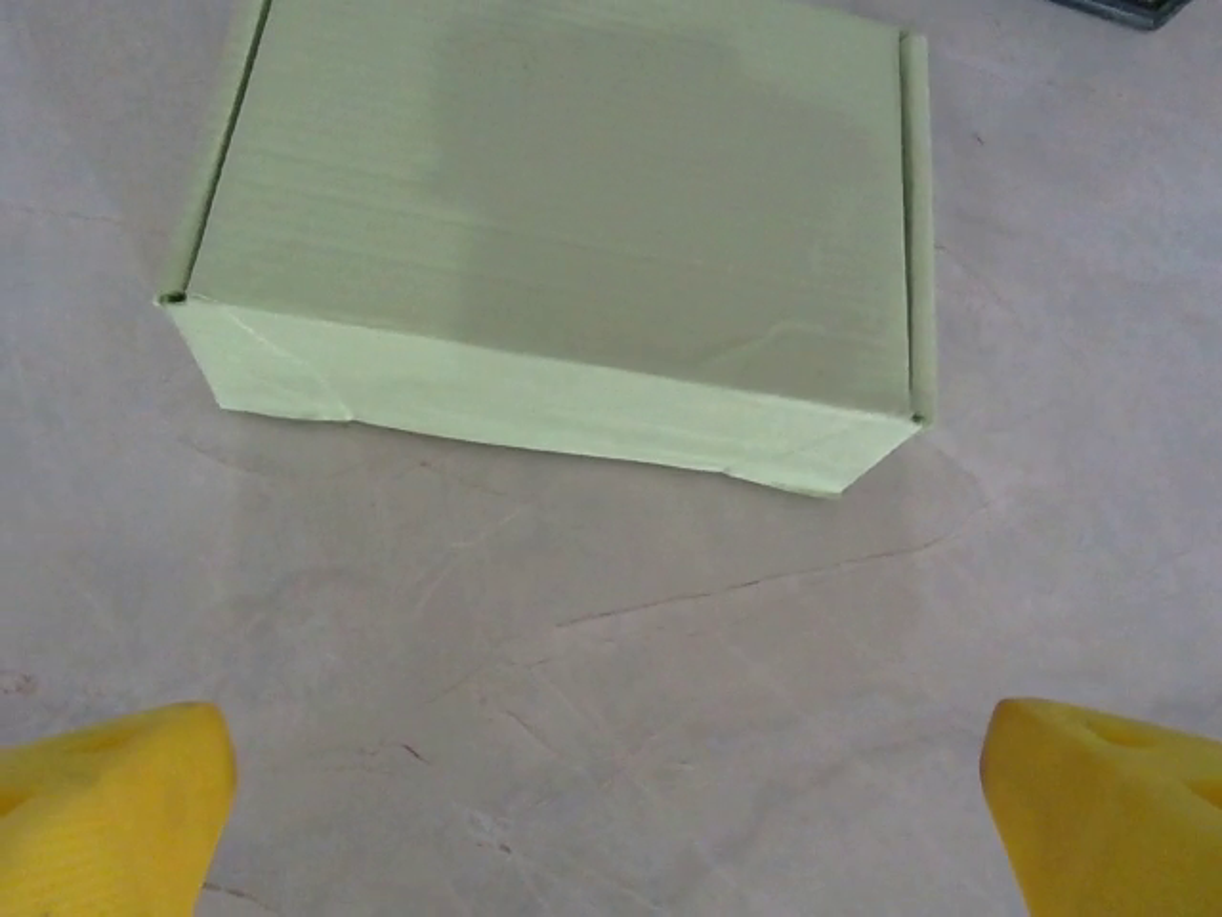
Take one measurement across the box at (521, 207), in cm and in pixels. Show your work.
Real span ≈ 14.8 cm
Edge pixels: (203, 162), (933, 267)
Apparent span = √((933 - 203)² + (267 - 162)²) = 738 px
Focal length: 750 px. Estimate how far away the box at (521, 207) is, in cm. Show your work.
Distance from the camera = focal length × real span / apparent span = 750 × 14.8 / 738 = 15.0 cm
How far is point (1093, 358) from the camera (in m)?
0.216
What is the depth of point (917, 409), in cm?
15.2
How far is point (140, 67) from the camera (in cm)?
18.5
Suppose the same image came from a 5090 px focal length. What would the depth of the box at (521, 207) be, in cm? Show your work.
Distance from the camera = focal length × real span / apparent span = 5090 × 14.8 / 738 = 102.1 cm
